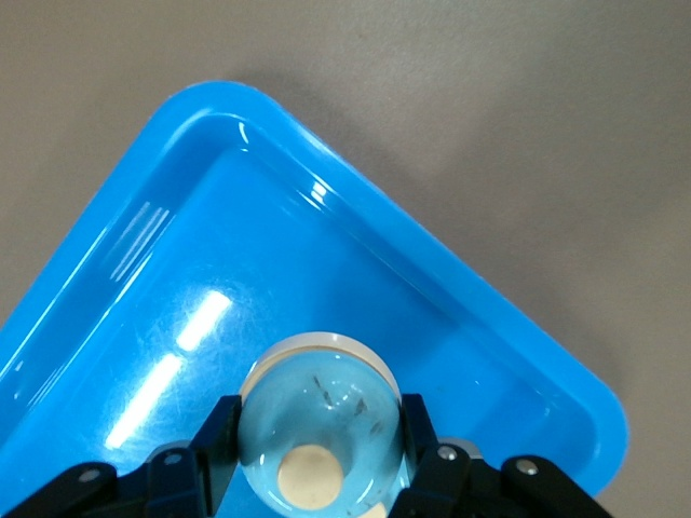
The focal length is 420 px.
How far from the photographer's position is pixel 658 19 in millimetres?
192

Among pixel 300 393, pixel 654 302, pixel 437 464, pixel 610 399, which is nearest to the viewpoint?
pixel 437 464

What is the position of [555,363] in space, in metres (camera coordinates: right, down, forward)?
(0.094, 0.046, 0.188)

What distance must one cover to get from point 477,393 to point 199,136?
18.7 centimetres

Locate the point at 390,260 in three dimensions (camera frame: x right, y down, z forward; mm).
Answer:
(21, 0, 206)

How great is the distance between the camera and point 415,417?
0.135m

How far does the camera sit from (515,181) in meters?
0.206

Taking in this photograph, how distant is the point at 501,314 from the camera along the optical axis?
18.4 cm

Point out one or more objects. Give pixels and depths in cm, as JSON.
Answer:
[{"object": "tray", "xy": [163, 280], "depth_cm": 21.4}, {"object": "pale blue bell", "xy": [320, 416], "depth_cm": 13.0}]

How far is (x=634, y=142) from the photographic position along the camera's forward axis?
0.201m

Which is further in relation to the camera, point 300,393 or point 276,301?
point 276,301

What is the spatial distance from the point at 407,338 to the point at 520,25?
0.160 metres

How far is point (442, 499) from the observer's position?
3.47 inches

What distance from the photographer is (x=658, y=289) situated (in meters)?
0.213

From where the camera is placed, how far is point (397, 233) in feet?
0.589

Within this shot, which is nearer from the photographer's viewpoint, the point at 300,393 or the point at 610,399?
the point at 300,393

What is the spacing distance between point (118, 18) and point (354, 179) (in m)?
0.140

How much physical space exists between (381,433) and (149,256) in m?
0.147
